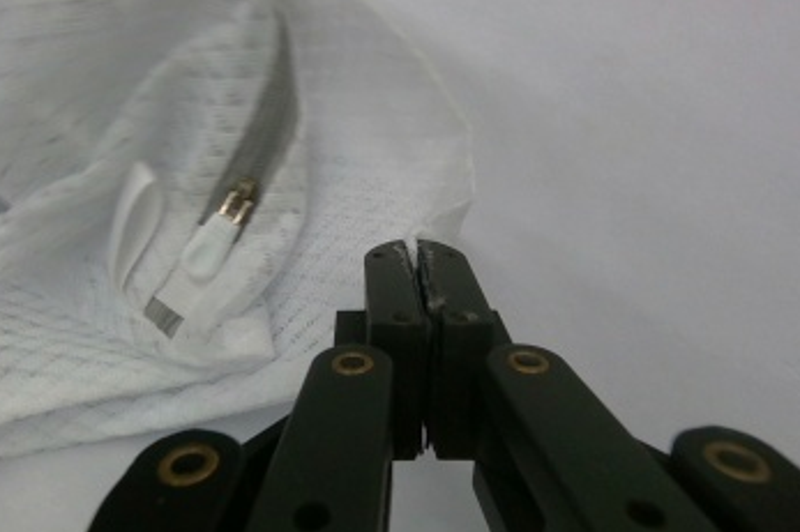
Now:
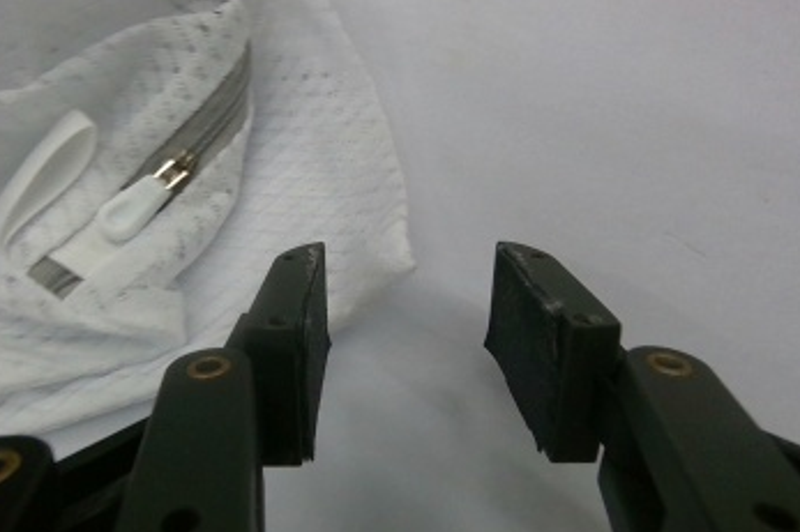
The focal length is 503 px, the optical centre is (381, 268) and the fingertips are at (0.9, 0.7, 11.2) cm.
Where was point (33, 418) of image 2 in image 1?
[159, 416]
